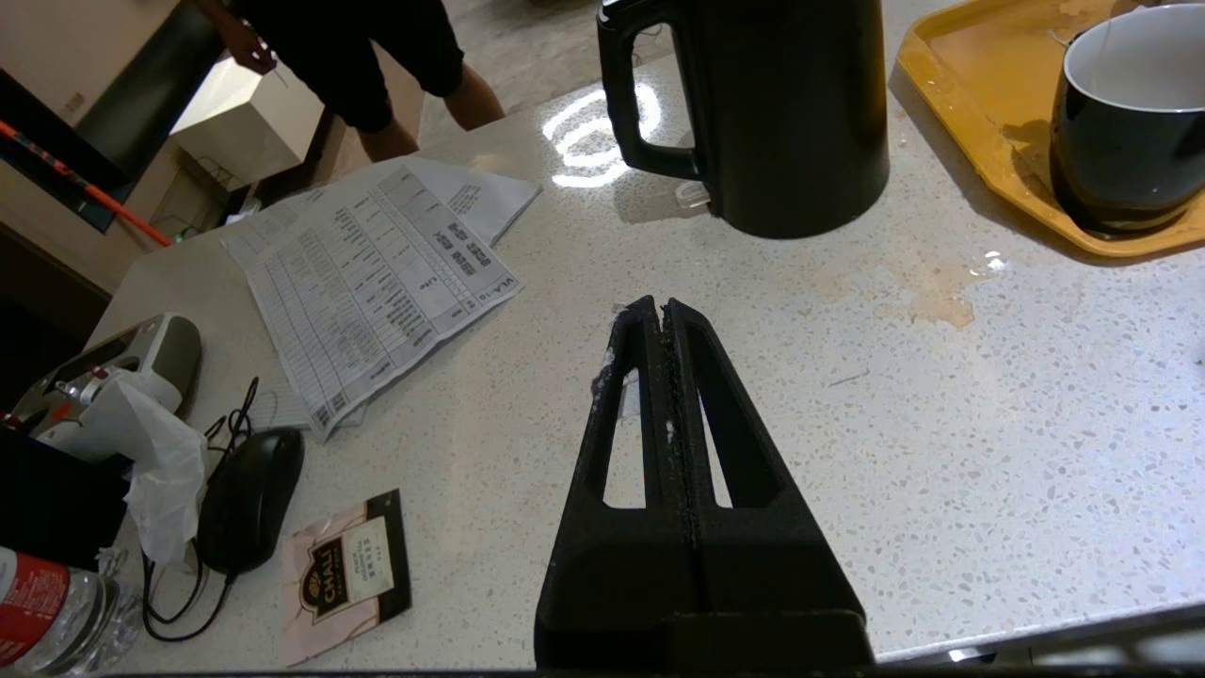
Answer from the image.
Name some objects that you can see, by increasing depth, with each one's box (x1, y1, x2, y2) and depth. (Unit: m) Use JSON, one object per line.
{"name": "black cup", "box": [1051, 5, 1205, 234], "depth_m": 0.317}
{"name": "large black mug", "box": [598, 0, 889, 238], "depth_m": 0.379}
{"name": "plastic bottle", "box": [0, 547, 141, 676], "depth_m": 0.414}
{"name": "black computer mouse", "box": [196, 428, 304, 574], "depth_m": 0.455}
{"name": "white tissue", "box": [71, 380, 207, 565], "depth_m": 0.480}
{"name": "yellow tray", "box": [897, 0, 1205, 257], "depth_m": 0.491}
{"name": "white printed paper", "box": [223, 161, 522, 438], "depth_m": 0.586}
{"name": "white printed paper", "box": [404, 157, 539, 247], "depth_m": 0.599}
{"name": "white box", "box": [170, 58, 323, 184], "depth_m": 2.230}

